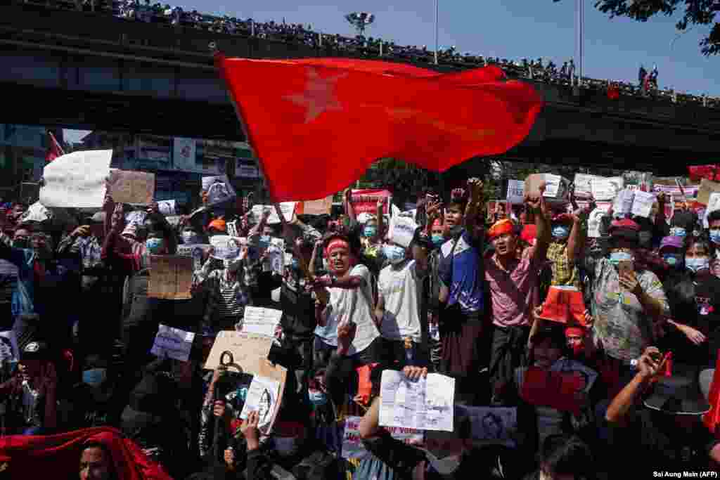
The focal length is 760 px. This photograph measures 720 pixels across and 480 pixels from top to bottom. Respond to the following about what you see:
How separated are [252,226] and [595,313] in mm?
4751

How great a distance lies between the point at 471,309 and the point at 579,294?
0.77m

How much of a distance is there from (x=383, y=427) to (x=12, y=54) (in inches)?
948

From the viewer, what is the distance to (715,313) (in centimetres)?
595

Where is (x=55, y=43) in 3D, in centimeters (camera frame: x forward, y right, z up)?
(2462, -991, 638)

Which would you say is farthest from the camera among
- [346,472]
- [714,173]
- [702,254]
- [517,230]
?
[714,173]

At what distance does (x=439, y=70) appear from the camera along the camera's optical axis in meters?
31.1

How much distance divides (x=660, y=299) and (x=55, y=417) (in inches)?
168

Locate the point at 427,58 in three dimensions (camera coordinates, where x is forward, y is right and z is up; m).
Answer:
(32.12, 2.85, 7.70)

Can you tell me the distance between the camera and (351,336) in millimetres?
5035

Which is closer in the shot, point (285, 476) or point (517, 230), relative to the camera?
point (285, 476)

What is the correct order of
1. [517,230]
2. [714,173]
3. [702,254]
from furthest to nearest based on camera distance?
[714,173] > [702,254] > [517,230]

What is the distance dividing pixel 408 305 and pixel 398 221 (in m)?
0.79

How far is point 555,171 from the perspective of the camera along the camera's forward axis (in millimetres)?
53594

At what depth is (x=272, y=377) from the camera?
4863mm

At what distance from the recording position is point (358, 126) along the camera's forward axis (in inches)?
175

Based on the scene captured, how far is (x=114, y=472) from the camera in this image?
4066 mm

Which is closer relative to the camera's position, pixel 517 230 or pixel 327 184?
pixel 327 184

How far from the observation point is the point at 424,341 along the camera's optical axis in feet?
19.4

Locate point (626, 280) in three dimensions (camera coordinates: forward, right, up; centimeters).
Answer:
(461, 162, -25)

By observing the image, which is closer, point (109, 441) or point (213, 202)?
point (109, 441)

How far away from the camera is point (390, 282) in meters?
5.92

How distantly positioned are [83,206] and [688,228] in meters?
6.12
